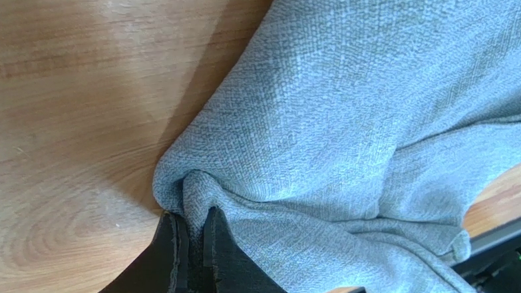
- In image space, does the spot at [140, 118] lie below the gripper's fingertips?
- No
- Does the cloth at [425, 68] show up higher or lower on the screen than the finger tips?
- Higher
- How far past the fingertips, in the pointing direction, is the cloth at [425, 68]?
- 0.040 m
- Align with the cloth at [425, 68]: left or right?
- Right
